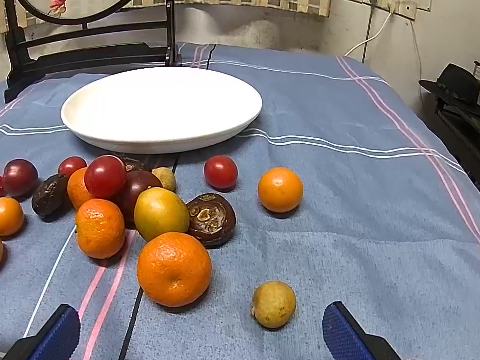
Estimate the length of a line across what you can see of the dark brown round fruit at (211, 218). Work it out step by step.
Physical size ≈ 4.2 cm
Edge pixels: (211, 193), (211, 247)
Size in pixels = 247 − 193 = 54 px
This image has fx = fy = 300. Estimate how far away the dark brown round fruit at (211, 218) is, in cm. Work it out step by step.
Depth = focal length × physical size / size in pixels = 300 × 4.2 / 54 = 23.3 cm
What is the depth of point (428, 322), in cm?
16.4
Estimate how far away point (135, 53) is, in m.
0.503
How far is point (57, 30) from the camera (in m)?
1.046
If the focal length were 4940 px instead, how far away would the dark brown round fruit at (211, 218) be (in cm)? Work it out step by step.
Depth = focal length × physical size / size in pixels = 4940 × 4.2 / 54 = 384.2 cm
